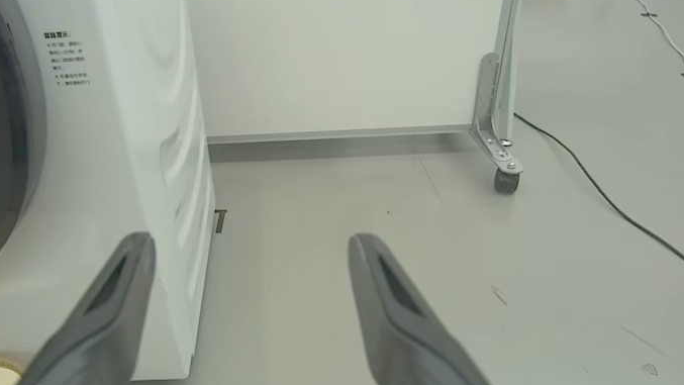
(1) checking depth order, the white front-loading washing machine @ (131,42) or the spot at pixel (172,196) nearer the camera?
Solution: The white front-loading washing machine @ (131,42) is closer to the camera.
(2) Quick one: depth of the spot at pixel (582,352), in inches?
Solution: 27.2 inches.
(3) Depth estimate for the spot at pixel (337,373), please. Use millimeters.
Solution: 633 millimeters, roughly.
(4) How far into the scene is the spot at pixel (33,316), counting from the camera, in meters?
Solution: The depth is 0.490 meters.
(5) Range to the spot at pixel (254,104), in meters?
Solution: About 1.010 meters.
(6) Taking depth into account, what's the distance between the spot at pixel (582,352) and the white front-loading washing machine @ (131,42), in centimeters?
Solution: ~65.6 centimeters
